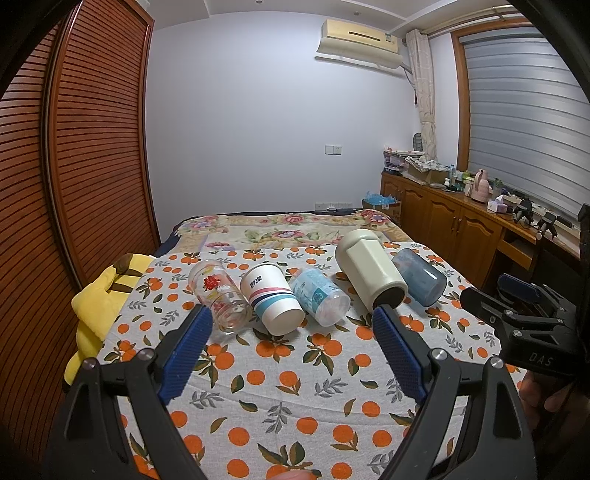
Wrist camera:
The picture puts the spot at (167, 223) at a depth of two hundred sixteen centimetres.
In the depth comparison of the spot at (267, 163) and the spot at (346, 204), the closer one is the spot at (267, 163).
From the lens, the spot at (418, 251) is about fifty-one centimetres away.
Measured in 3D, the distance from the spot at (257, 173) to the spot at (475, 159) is two hundred ten centimetres.
